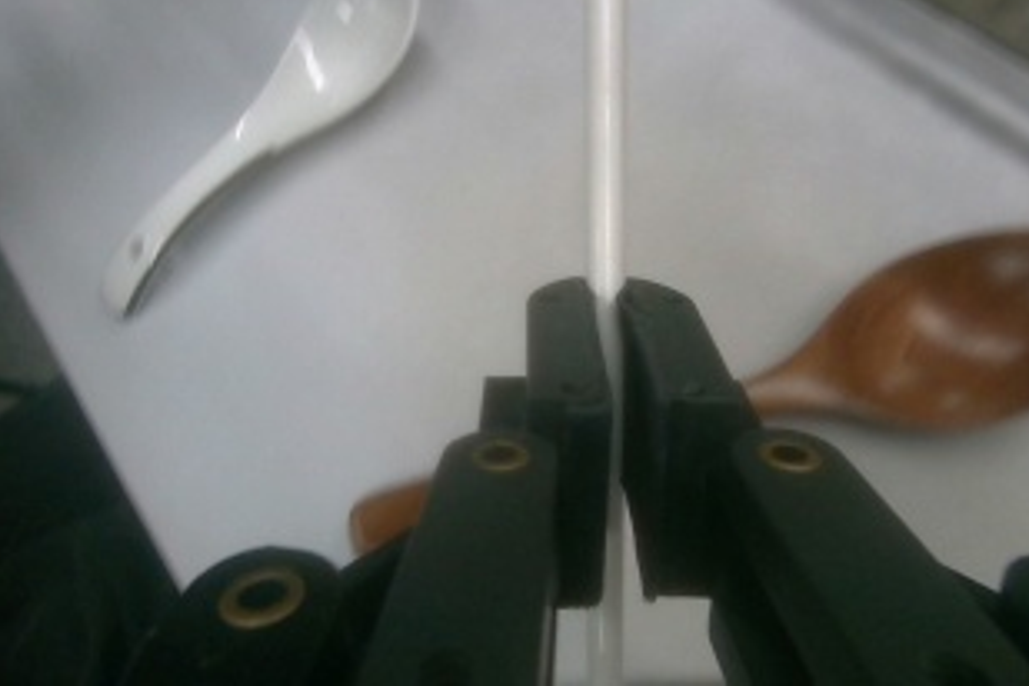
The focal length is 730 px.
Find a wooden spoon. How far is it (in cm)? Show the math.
Pixel: (987, 321)
Edge pixels: (921, 250), (971, 426)
Apparent size = √((971 - 921)² + (426 - 250)²) = 183 px
True size ≈ 4.0 cm
Distance from the camera = focal length × true size / apparent size = 730 × 4.0 / 183 = 16.0 cm
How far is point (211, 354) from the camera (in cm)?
20.5
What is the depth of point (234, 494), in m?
0.189
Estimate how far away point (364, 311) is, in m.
0.201
